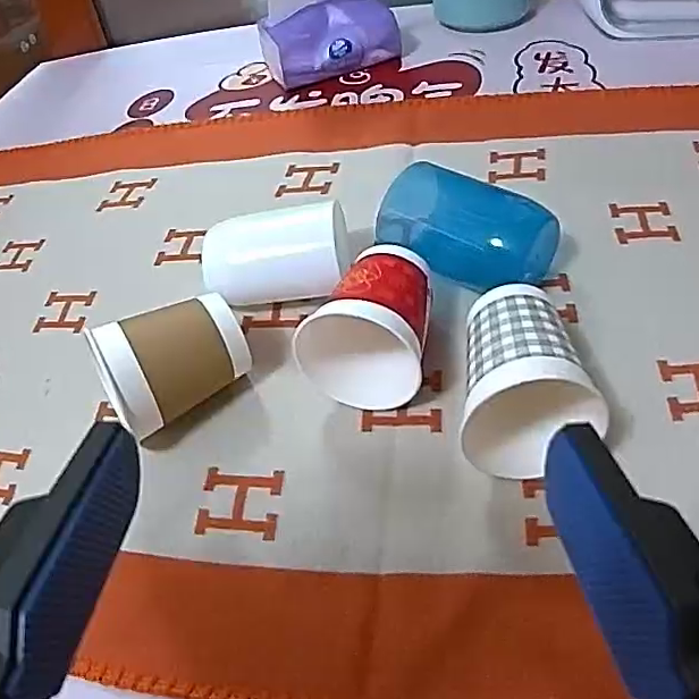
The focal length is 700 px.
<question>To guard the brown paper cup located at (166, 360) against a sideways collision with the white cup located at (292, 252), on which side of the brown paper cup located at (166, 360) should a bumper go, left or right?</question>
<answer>Right.</answer>
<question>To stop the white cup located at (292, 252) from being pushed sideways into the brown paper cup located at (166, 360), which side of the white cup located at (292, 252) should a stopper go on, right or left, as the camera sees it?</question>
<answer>Left.</answer>
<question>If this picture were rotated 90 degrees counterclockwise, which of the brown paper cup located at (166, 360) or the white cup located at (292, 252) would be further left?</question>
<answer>The white cup.</answer>
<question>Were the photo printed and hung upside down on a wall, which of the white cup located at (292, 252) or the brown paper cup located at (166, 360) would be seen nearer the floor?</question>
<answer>The white cup.</answer>
